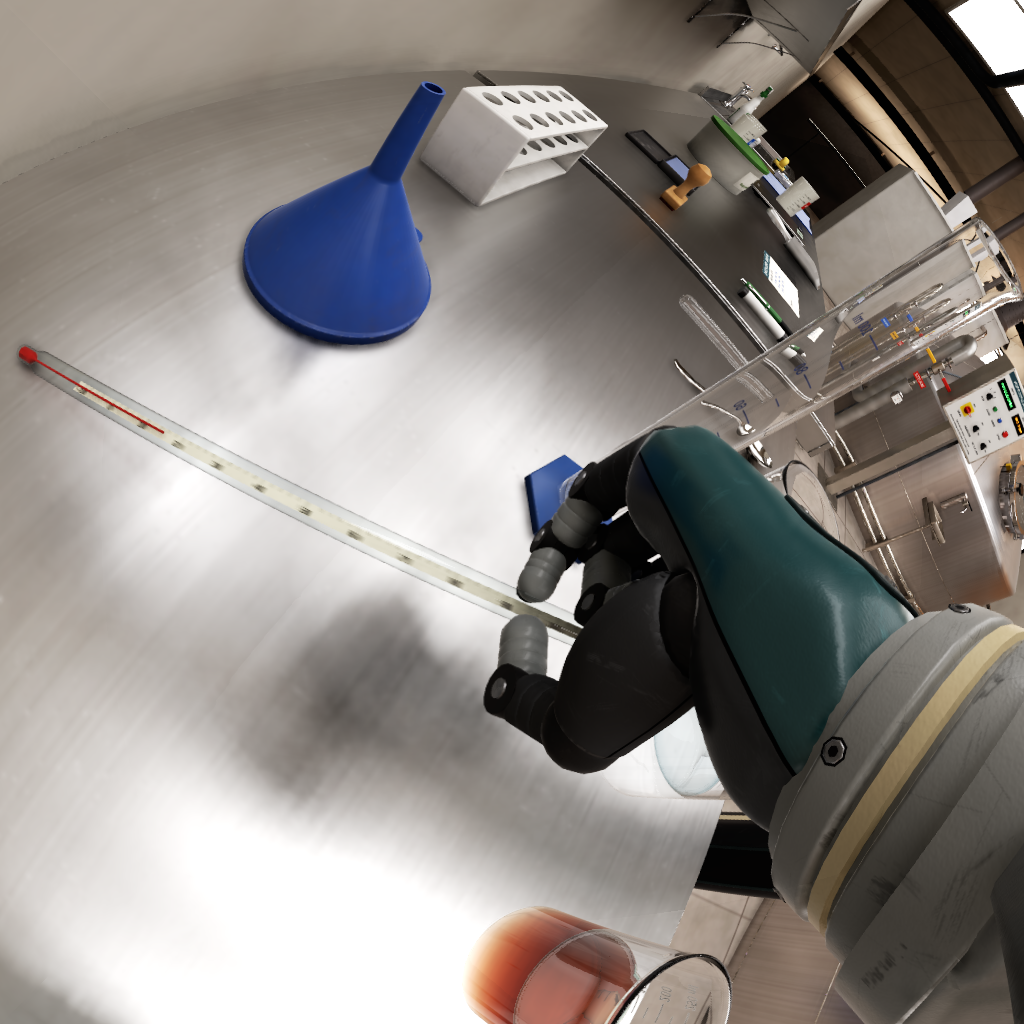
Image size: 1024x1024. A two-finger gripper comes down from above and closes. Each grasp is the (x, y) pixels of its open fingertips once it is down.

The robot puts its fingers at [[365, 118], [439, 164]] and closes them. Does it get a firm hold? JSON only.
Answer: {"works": true}

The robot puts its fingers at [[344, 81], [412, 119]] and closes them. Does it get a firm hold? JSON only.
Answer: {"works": false, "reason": "misses"}

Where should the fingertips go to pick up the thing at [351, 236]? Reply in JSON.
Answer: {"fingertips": [[350, 121], [447, 169]]}

